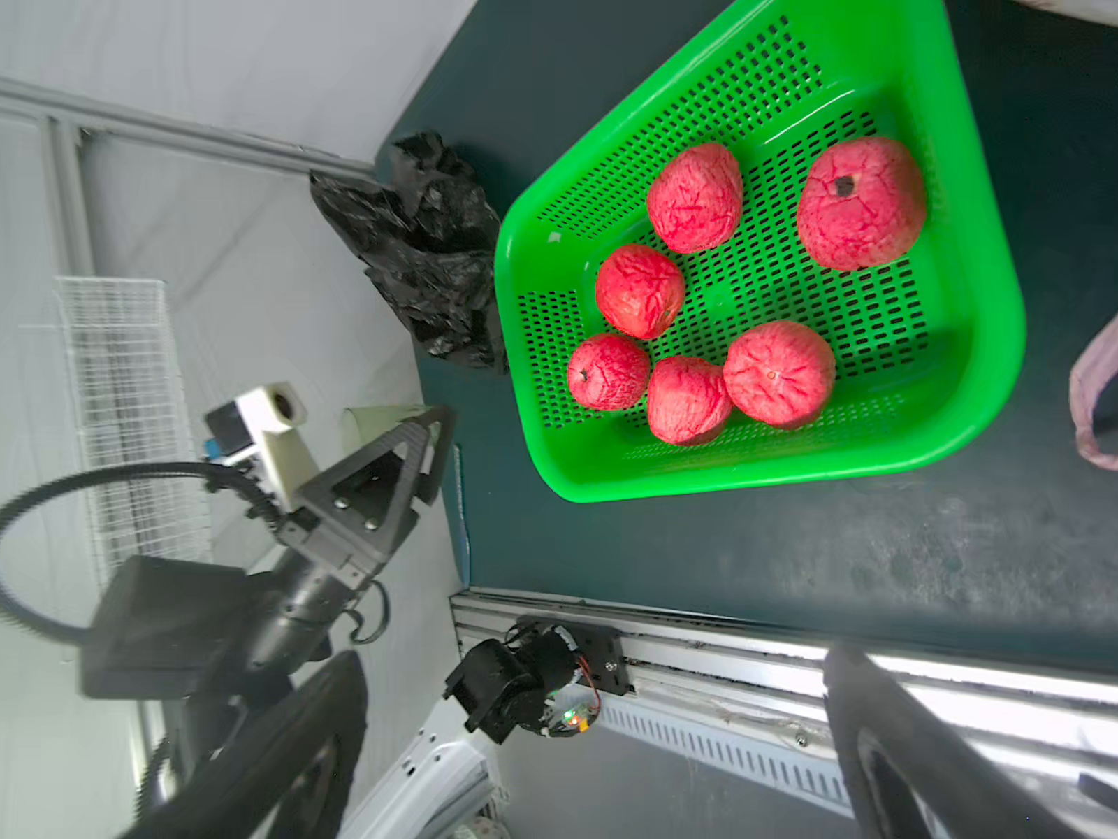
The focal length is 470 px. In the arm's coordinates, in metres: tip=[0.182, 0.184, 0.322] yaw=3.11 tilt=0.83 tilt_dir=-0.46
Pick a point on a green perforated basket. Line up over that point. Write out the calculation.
Green perforated basket: pixel (994, 290)
Where the gripper would land: (870, 477)
Error right in the picture ≈ 0.039 m
Error up in the picture ≈ 0.087 m
Picture right, in the arm's axes = (cos(yaw), sin(yaw)) = (cos(3.11), sin(3.11)) = (-1.000, 0.032)
Picture up, in the arm's axes = (-sin(yaw), cos(yaw)) = (-0.032, -1.000)
Move = error right × picture right + error up × picture up = 0.039 × (-1.000, 0.032) + 0.087 × (-0.032, -1.000) = (-0.042, -0.086) m
Goal = tip + move = (0.182, 0.184) + (-0.042, -0.086) = (0.140, 0.098) m
Length of the move = √((-0.042)² + (-0.086)²) = 0.096 m
Already lined up (within 0.02 m)? 0.096 ≥ 0.02, so no
